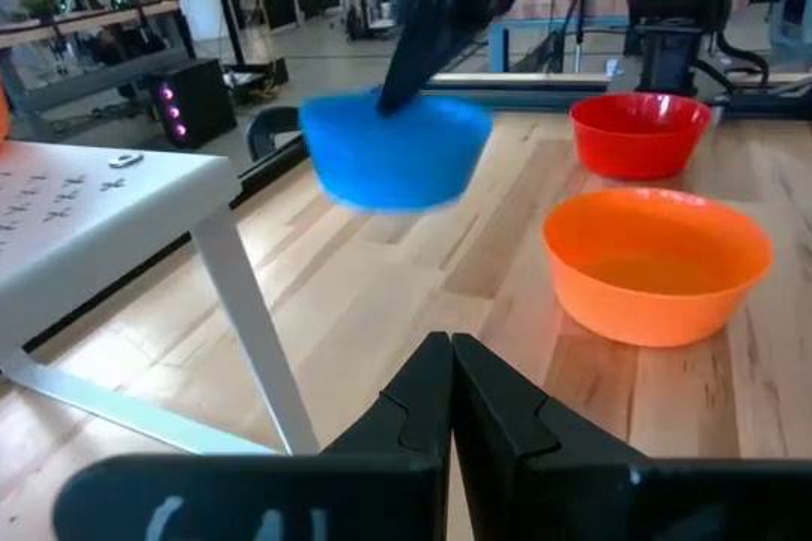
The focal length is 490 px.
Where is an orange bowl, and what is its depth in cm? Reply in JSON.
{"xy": [660, 256], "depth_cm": 32.0}
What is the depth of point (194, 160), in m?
0.141
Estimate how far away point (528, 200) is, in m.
0.430
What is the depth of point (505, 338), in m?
0.290
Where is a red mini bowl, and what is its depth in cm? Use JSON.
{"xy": [614, 145], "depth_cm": 42.3}
